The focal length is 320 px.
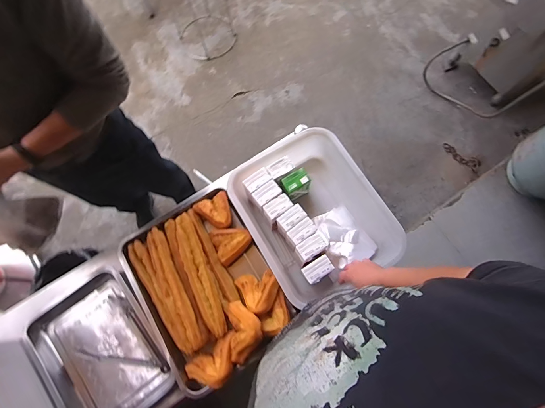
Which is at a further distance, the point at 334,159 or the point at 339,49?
the point at 339,49

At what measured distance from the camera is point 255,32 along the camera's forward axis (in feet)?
6.529

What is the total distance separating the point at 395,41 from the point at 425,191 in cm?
97.8

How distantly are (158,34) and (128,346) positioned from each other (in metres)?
2.020

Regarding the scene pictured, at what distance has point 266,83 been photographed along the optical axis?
190.7cm

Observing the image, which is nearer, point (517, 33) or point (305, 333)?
point (305, 333)

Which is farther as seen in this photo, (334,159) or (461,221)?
(461,221)

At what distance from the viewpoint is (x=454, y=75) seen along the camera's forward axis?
1.773 m

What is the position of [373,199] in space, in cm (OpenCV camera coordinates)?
(25.1, -1.0, 76.8)

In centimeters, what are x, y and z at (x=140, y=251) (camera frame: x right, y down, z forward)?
(-34.2, 12.4, 84.1)

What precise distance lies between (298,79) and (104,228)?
4.496 ft

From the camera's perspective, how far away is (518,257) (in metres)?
1.377

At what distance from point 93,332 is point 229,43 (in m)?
1.778

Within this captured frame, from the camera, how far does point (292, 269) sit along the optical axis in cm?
83.5

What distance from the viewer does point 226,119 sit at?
6.063 ft

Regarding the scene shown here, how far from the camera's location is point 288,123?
185.3 cm

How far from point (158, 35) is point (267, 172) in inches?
72.31

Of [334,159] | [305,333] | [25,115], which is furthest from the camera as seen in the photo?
[334,159]

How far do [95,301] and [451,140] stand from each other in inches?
70.45

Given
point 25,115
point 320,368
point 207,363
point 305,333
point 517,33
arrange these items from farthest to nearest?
1. point 517,33
2. point 207,363
3. point 25,115
4. point 305,333
5. point 320,368

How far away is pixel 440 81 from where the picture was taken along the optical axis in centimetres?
179.8

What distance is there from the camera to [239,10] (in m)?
2.130

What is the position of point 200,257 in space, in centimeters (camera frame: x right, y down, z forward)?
(-18.0, 13.5, 80.4)
